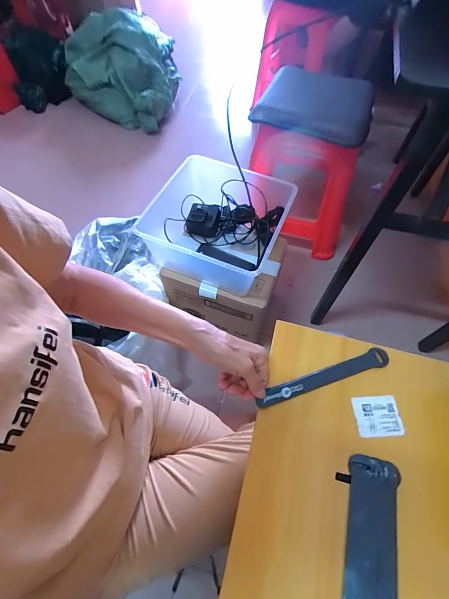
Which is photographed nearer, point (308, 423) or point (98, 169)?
point (308, 423)

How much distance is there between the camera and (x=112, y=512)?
0.359m

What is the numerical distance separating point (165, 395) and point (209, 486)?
159mm

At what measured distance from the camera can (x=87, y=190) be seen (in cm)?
202.9

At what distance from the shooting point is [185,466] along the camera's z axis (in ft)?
1.433

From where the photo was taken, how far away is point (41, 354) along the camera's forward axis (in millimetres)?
251

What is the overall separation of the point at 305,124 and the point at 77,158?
5.320ft

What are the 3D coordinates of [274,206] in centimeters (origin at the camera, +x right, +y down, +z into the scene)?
(13.2, -24.6, 78.7)

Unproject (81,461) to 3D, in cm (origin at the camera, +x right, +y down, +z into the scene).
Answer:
(-13.8, 15.6, 30.4)

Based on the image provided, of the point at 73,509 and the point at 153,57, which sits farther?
the point at 153,57

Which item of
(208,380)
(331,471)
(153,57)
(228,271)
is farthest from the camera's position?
(153,57)

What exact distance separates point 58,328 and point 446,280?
44.02 inches

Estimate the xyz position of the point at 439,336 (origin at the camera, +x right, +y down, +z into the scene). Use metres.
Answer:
(0.625, 0.107, 0.883)

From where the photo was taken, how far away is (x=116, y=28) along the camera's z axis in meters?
1.465

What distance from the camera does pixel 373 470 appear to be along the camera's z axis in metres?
0.374

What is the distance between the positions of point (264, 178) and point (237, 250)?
196 millimetres

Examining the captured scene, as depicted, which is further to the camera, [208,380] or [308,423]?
[208,380]

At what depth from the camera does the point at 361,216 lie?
1.218m

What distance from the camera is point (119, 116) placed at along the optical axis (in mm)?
1574

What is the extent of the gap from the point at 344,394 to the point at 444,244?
757 mm

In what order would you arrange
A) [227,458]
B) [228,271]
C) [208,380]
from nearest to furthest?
[227,458]
[228,271]
[208,380]

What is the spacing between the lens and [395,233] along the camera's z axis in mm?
934

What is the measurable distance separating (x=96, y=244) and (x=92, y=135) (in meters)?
1.239
